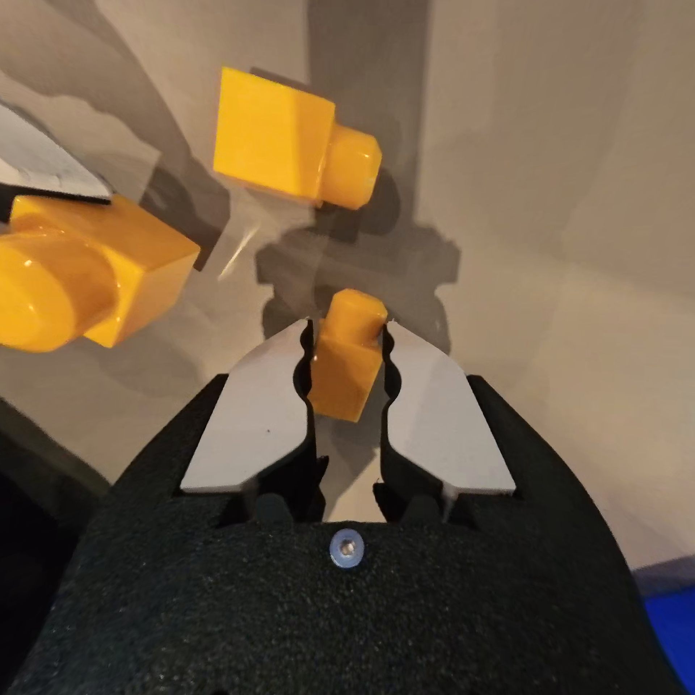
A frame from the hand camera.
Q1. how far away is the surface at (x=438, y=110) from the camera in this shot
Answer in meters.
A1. About 0.126 m from the camera.

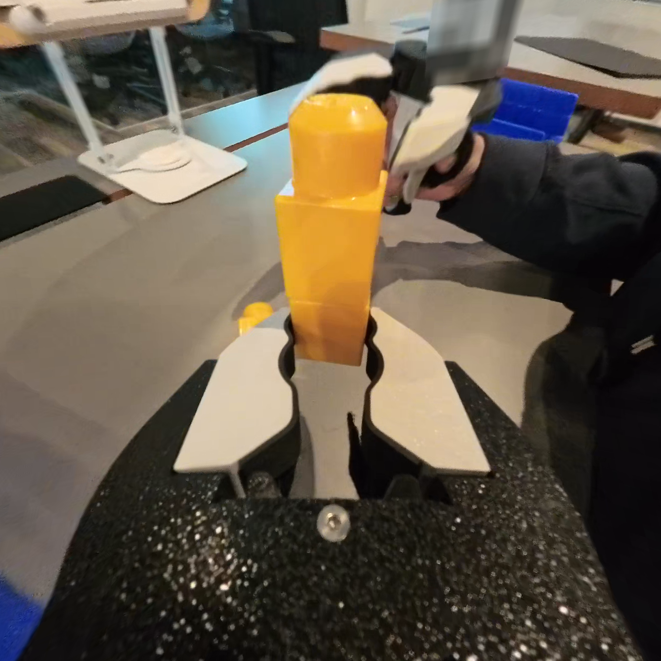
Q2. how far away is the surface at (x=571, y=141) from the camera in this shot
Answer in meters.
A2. About 0.574 m from the camera.

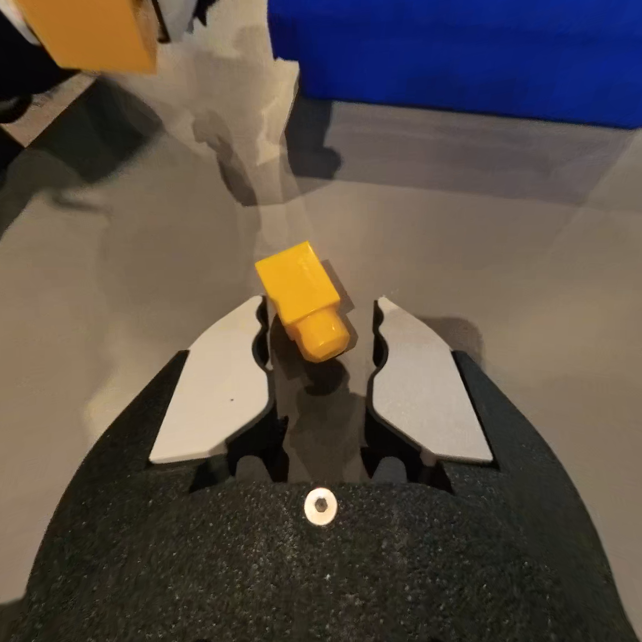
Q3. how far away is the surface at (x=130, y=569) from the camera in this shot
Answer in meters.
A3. About 0.041 m from the camera.

